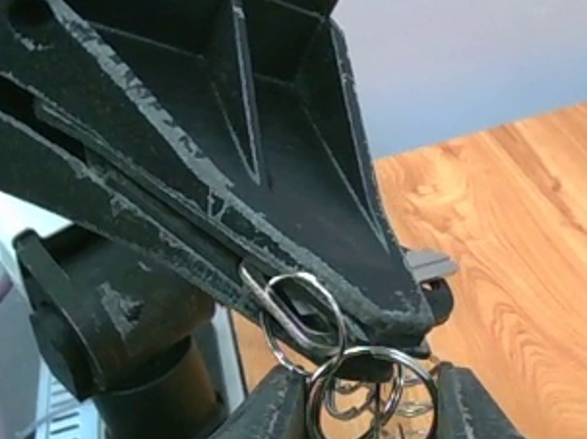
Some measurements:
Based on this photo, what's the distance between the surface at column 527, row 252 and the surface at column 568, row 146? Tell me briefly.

Looks like 14.4 cm.

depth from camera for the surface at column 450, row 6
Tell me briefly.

Close to 69.8 cm.

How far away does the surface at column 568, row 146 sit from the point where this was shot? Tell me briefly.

Approximately 65.7 cm.

